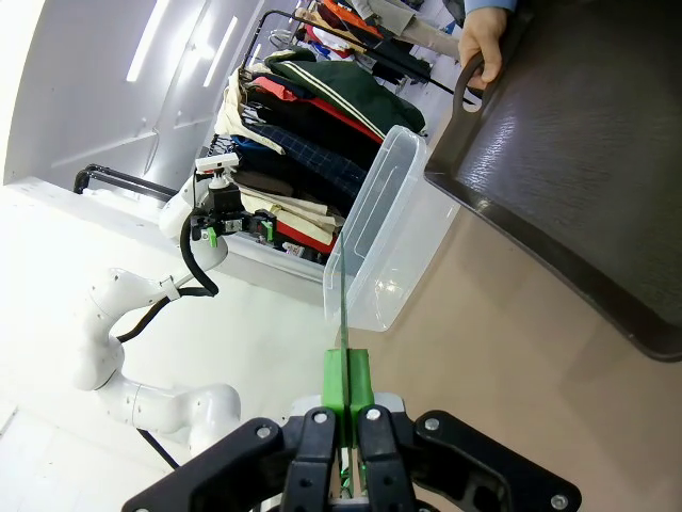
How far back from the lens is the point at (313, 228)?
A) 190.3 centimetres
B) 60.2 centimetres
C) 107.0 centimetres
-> A
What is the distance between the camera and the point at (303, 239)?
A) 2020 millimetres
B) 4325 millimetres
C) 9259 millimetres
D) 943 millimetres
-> A
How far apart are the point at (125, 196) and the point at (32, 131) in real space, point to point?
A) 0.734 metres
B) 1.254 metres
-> A
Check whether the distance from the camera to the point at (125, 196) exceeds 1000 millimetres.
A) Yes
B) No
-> A
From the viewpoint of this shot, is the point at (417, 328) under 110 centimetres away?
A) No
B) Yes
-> B
